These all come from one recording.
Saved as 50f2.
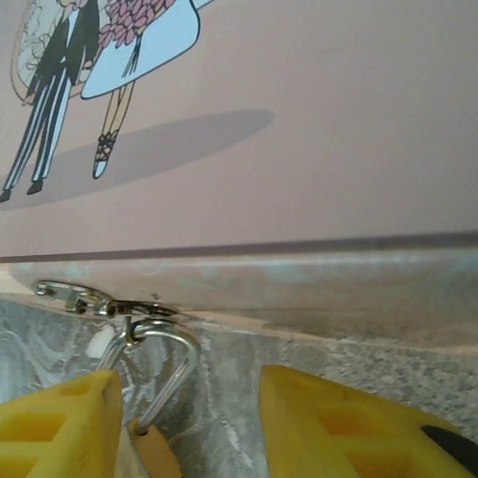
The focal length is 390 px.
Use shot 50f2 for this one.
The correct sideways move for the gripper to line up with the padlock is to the left.
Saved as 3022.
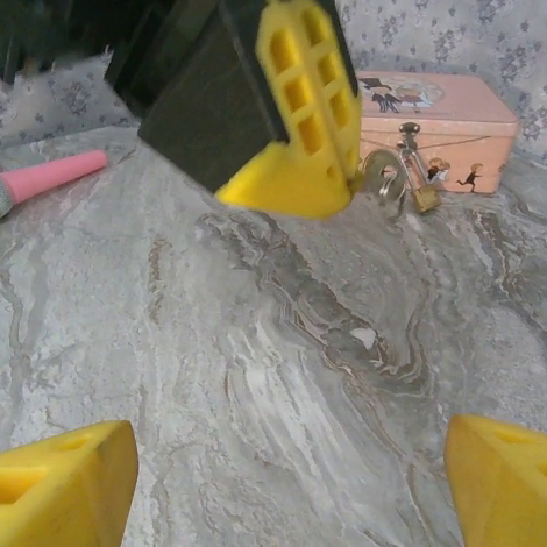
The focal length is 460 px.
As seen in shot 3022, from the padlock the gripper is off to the left.
